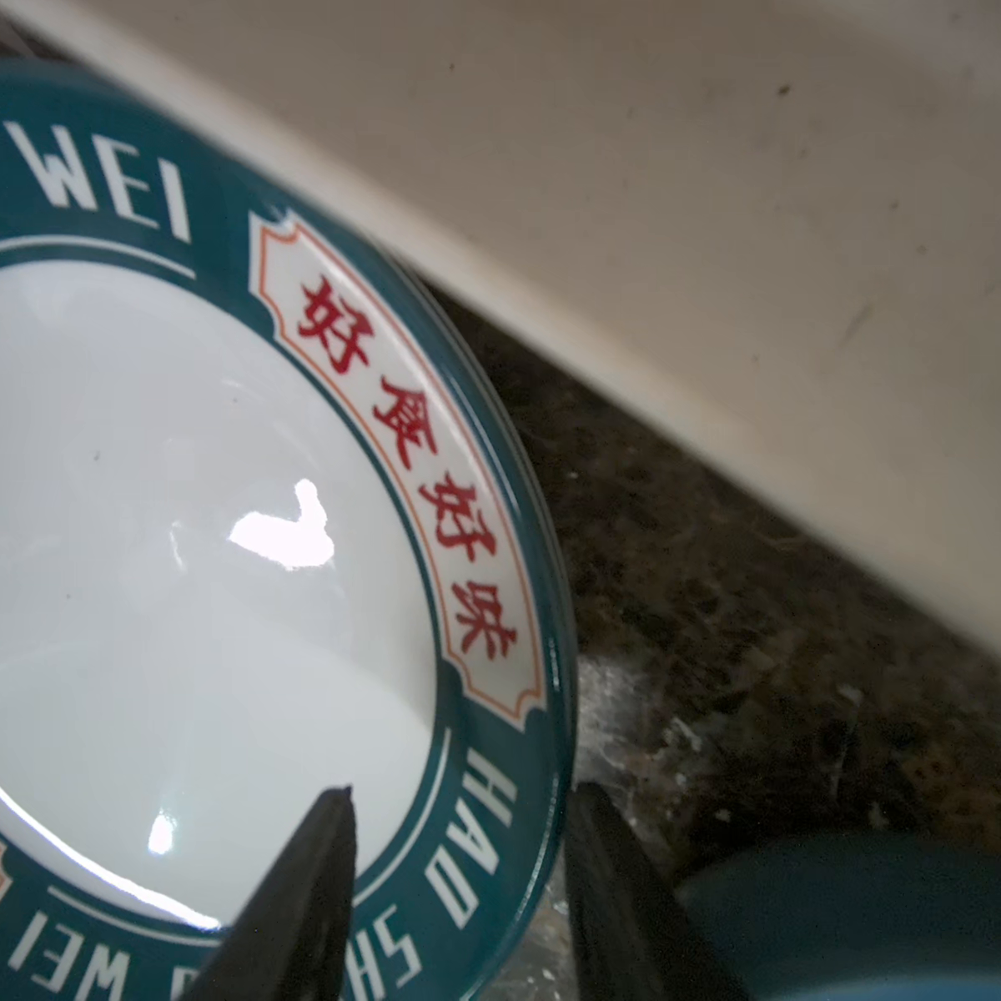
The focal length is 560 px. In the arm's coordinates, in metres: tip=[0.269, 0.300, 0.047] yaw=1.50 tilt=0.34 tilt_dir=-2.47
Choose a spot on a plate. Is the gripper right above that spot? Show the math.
Plate: pixel (113, 526)
Going straight down, the gripper lands at: (473, 756)
Error right in the image: about -0.083 m
Error up in the image: about 0.037 m
Image right, in the arm's axes = (cos(yaw), sin(yaw)) = (cos(1.50), sin(1.50)) = (0.071, 0.997)
Image up, in the arm's axes = (-sin(yaw), cos(yaw)) = (-0.997, 0.071)
Move = error right * image right + error up * image up = -0.083 * (0.071, 0.997) + 0.037 * (-0.997, 0.071) = (-0.043, -0.080) m
Goal = tip + move = (0.269, 0.300) + (-0.043, -0.080) = (0.226, 0.220) m
Distance to move = sqrt((-0.043)^2 + (-0.080)^2) = 0.091 m
Lined up (within 0.02 m)? 0.091 >= 0.02, so no
